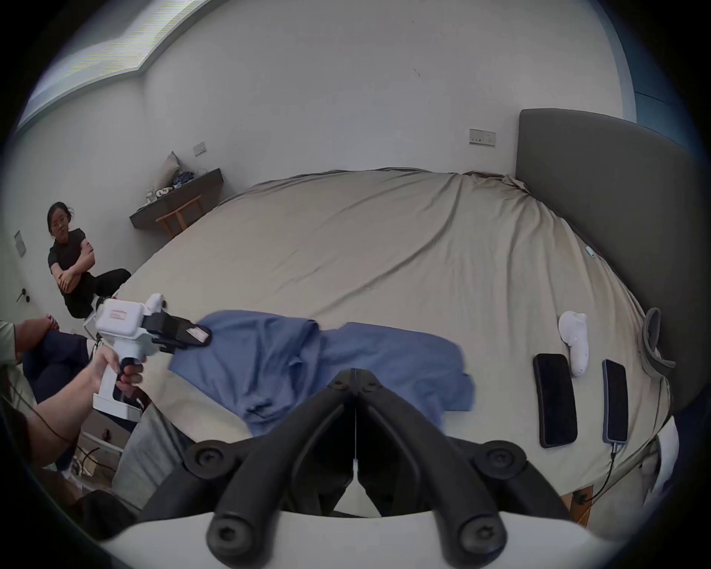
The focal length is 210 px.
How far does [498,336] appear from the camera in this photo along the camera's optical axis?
0.291 metres

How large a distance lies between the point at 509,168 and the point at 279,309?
5.069ft

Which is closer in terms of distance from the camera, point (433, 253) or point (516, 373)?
point (516, 373)

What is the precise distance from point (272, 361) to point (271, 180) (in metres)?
1.589

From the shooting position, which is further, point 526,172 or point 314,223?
point 526,172

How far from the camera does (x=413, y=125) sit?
1.014 metres

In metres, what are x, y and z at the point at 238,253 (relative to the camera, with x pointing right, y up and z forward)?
(-0.365, 0.097, 0.590)

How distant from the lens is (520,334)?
0.283 meters

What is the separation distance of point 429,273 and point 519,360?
0.246 metres

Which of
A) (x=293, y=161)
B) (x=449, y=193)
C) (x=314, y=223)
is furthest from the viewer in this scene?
(x=293, y=161)

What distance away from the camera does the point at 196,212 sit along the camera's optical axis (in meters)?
1.347

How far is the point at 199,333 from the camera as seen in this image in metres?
0.261

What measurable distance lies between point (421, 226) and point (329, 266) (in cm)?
29.9

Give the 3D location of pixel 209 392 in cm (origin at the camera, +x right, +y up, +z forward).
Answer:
(-19.3, -14.2, 21.0)

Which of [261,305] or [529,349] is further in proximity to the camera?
[261,305]

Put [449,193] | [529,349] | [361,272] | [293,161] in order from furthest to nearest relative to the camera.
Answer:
[293,161] → [449,193] → [361,272] → [529,349]

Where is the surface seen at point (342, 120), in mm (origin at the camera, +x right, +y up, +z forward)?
(-83, 1043, 1071)

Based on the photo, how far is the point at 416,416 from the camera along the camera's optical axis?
6.0cm

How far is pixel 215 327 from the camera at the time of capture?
11.31 inches

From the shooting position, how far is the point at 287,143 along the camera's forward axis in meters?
1.224

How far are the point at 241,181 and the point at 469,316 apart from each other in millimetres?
1872

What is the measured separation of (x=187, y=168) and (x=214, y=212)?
3.490 feet

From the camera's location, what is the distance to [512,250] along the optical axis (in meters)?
0.456
